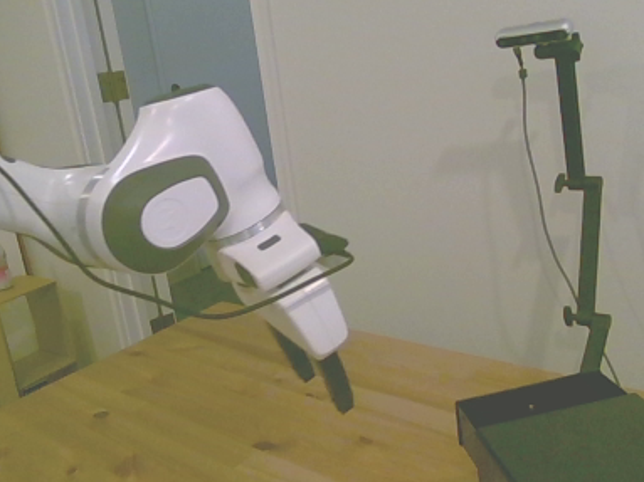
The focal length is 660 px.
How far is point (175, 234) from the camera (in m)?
0.53
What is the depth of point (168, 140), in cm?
54.5
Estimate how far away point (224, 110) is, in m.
0.57
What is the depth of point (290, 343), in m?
0.73
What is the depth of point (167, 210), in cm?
52.1
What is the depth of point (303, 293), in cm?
57.2
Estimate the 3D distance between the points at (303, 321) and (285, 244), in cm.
7.0
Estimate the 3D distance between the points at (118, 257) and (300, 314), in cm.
15.8
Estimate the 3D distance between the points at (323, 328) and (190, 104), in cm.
22.2
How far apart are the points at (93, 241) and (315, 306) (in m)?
0.19
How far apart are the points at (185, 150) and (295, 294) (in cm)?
15.3
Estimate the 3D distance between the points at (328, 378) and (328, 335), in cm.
8.0
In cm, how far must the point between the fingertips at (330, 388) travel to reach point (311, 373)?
4.0
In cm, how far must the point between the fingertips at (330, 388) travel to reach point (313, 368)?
4.1
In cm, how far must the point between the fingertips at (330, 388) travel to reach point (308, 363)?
4.3
